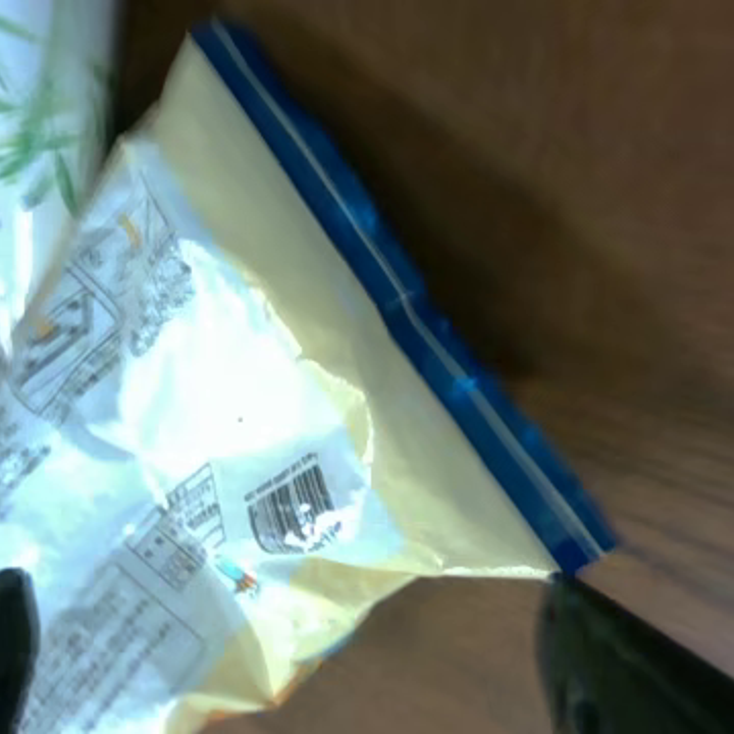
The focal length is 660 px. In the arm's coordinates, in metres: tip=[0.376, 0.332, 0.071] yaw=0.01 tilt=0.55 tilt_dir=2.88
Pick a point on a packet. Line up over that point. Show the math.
Packet: pixel (255, 455)
Where the gripper would land: (381, 504)
Error right in the picture ~ -0.029 m
Error up in the picture ~ 0.002 m
Picture right, in the arm's axes = (cos(yaw), sin(yaw)) = (cos(0.01), sin(0.01)) = (1.000, 0.010)
Picture up, in the arm's axes = (-sin(yaw), cos(yaw)) = (-0.010, 1.000)
Move = error right * picture right + error up * picture up = -0.029 * (1.000, 0.010) + 0.002 * (-0.010, 1.000) = (-0.029, 0.002) m
Goal = tip + move = (0.376, 0.332) + (-0.029, 0.002) = (0.347, 0.334) m
Distance to move = sqrt((-0.029)**2 + 0.002**2) = 0.029 m
Lined up before moving (within 0.02 m)? 0.029 >= 0.02, so no
